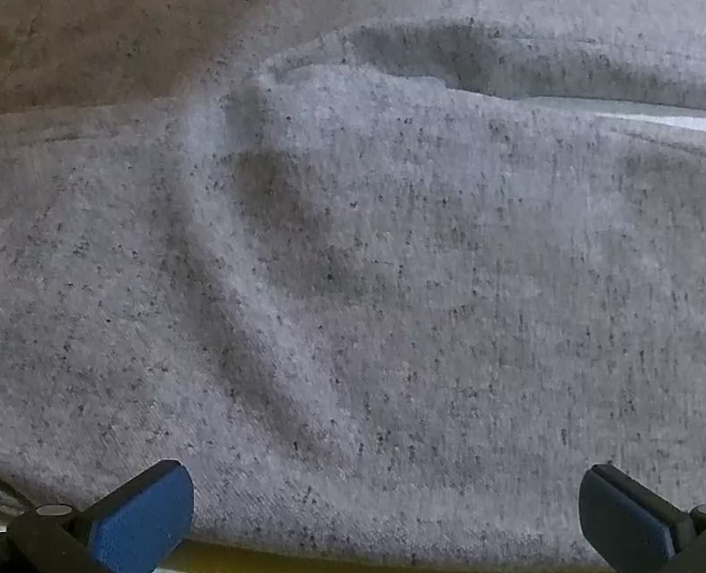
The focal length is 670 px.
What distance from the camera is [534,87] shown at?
0.297m

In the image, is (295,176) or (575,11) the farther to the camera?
(575,11)

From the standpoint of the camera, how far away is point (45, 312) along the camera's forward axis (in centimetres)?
24.3

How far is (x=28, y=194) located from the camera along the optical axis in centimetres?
27.8

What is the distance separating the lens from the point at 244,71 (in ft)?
1.062

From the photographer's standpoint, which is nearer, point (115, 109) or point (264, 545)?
point (264, 545)

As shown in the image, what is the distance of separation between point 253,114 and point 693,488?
0.762ft

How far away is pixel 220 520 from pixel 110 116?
204mm

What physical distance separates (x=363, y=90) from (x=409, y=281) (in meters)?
0.099

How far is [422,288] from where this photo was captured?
9.26 inches

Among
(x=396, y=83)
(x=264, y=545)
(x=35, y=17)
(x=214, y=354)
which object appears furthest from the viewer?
(x=35, y=17)

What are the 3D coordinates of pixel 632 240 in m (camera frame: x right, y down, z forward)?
(0.108, -0.019, 0.241)

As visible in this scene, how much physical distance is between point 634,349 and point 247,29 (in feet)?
0.874

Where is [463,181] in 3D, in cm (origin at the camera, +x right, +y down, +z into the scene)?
(4.4, -4.2, 25.8)

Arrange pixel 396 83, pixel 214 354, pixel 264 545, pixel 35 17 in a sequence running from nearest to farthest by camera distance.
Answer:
pixel 264 545 < pixel 214 354 < pixel 396 83 < pixel 35 17

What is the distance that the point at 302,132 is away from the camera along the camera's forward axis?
0.275m

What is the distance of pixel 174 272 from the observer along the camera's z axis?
0.247 meters

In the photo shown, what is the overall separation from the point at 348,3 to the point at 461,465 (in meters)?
0.275

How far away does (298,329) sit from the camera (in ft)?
0.758

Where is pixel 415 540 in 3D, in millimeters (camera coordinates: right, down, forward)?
(18, 77, 188)

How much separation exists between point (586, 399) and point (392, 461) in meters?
0.068

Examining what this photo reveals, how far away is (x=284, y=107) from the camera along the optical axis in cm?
28.3
